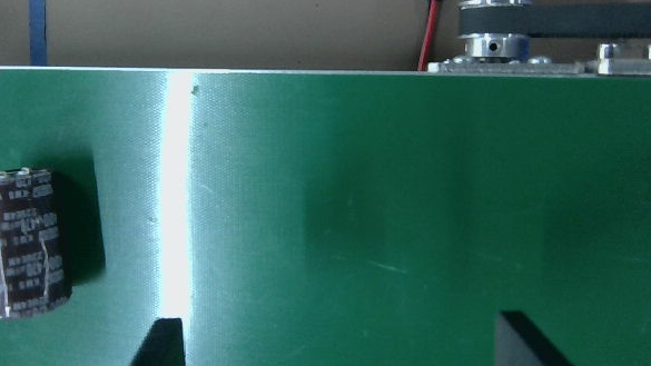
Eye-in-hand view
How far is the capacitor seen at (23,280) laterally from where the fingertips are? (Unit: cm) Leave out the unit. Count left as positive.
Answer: 11.6
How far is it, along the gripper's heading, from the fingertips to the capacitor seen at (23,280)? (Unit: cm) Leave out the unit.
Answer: 3.5
